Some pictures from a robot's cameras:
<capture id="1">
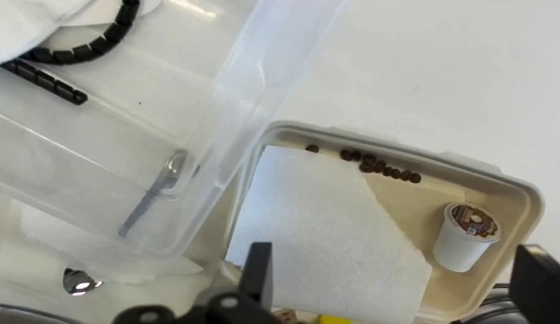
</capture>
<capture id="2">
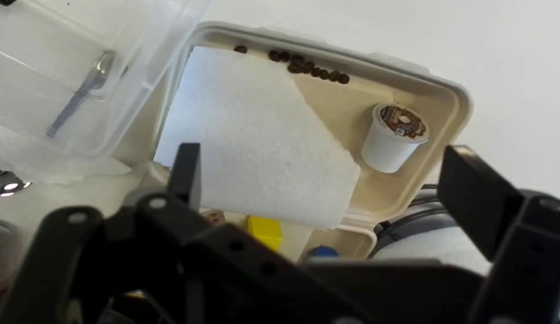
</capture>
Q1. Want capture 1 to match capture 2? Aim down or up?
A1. down

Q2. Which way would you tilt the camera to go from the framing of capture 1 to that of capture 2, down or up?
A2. down

